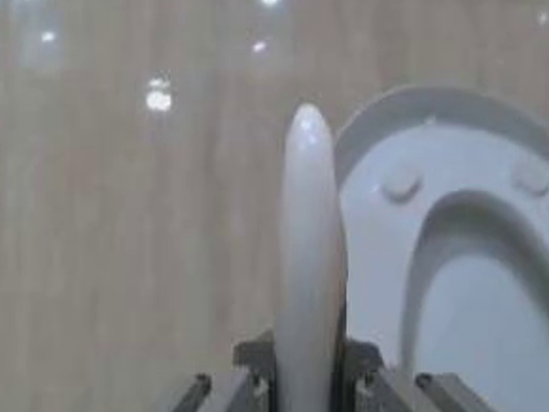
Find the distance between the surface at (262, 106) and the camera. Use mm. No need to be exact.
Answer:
902 mm.
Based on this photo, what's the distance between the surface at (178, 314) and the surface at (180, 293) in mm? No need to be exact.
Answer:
21 mm.
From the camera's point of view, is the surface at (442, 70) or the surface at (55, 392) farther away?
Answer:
The surface at (442, 70).
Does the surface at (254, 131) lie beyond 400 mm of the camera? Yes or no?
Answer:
Yes.
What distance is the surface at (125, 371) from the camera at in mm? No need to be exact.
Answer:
808 mm.
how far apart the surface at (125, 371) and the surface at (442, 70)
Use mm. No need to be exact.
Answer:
574 mm.
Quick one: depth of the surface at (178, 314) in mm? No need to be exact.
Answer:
830 mm.
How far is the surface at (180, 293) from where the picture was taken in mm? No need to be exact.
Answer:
836 mm.
